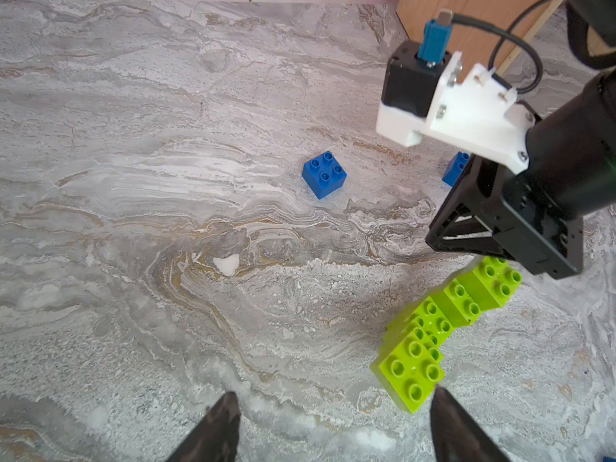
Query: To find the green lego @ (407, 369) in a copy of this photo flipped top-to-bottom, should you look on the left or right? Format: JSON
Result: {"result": "right"}
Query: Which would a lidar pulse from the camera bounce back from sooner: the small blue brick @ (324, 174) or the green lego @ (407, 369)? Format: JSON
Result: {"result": "the green lego"}
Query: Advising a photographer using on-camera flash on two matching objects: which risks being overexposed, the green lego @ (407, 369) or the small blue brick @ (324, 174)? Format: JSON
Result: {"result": "the green lego"}
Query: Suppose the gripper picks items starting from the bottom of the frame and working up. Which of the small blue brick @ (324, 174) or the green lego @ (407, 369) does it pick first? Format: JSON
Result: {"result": "the green lego"}
